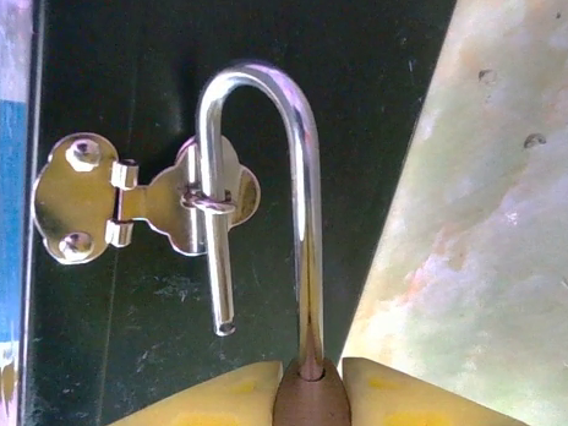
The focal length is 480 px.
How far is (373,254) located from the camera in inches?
5.30

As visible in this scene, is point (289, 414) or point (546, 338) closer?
point (289, 414)

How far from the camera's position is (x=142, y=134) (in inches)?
3.31

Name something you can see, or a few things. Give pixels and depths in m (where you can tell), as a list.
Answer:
- padlock (307, 422): 0.070 m
- shackle (302, 245)
- hasp (92, 202): 0.086 m
- worktop (545, 147): 0.094 m

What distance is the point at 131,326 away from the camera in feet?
0.331

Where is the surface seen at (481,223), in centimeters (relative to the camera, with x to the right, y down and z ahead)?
(4.5, 0.2, 10.7)

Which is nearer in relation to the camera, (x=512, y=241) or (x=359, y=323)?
(x=512, y=241)

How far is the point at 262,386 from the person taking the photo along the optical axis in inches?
3.15

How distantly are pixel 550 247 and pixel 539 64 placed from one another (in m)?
0.038

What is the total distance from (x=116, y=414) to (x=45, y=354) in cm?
2.4

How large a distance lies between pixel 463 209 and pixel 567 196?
0.024m

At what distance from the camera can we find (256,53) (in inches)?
3.39

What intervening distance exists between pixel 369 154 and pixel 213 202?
4.5cm

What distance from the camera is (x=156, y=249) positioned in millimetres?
96

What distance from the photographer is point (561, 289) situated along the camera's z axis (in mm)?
93

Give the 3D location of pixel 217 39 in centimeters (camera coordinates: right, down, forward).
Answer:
(-1.2, -3.0, 8.2)

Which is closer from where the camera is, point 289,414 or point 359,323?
point 289,414

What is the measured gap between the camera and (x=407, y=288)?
12.6 cm
